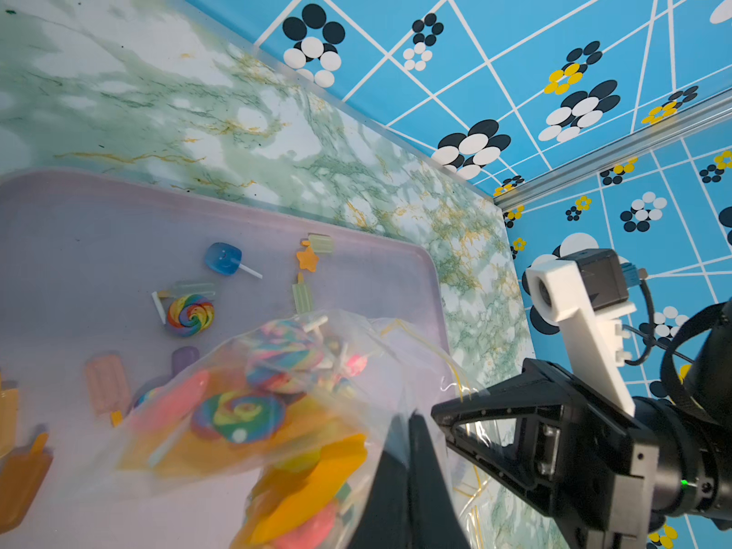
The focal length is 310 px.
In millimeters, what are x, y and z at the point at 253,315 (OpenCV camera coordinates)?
(-85, 29, 252)

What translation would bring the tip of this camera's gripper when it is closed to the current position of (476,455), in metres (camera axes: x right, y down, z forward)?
(0.058, 0.061, 0.095)

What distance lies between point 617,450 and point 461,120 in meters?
0.474

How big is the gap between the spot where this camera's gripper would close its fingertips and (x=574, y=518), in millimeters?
137

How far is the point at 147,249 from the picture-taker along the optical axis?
0.216 meters

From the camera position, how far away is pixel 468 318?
19.12 inches

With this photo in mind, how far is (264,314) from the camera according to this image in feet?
0.845

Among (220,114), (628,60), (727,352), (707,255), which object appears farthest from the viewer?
(707,255)

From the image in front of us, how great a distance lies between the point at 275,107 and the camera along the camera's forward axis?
31.7cm

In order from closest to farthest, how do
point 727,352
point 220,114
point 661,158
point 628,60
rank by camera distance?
point 727,352, point 220,114, point 628,60, point 661,158

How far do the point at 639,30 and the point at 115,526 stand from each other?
2.217 feet

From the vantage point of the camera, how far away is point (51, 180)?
0.192 meters

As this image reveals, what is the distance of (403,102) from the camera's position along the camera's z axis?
1.450ft

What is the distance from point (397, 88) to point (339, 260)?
0.260 metres

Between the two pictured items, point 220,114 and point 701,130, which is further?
point 701,130

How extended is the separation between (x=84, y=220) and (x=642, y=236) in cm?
81.4

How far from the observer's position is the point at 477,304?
0.524 meters

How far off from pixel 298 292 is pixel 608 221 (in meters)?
0.680

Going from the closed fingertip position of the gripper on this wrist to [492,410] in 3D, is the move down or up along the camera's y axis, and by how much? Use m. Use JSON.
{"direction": "down", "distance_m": 0.033}

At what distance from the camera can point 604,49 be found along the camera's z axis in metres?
0.380

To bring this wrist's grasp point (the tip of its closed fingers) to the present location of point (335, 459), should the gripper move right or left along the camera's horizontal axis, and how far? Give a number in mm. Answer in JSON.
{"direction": "left", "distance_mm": 20}

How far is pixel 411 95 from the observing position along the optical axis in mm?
431

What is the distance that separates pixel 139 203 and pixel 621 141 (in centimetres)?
79.7

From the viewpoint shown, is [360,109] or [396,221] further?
[360,109]

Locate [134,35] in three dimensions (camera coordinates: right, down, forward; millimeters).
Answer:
(-171, -167, 243)

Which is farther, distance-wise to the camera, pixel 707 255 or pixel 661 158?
pixel 661 158

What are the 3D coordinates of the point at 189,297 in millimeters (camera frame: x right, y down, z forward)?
(-114, 13, 218)
